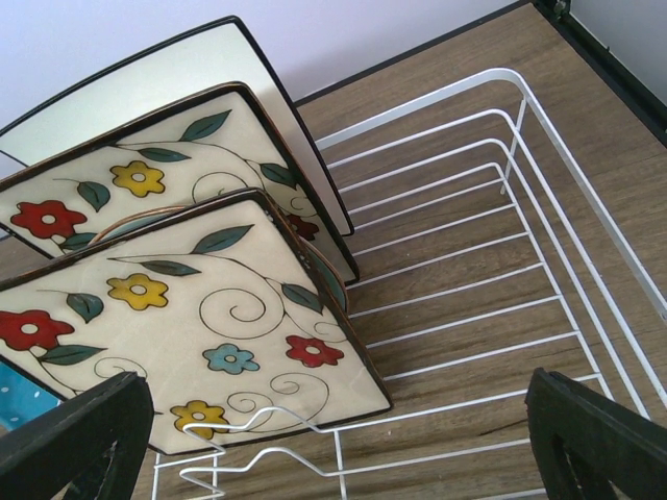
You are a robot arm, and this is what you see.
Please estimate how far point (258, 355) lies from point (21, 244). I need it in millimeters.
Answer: 604 mm
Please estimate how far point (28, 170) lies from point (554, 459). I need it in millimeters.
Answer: 300 mm
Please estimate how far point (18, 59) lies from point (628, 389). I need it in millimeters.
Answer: 699 mm
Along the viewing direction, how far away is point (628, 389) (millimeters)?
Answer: 277 mm
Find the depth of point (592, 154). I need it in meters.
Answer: 0.376 m
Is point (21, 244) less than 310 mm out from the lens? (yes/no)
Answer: no
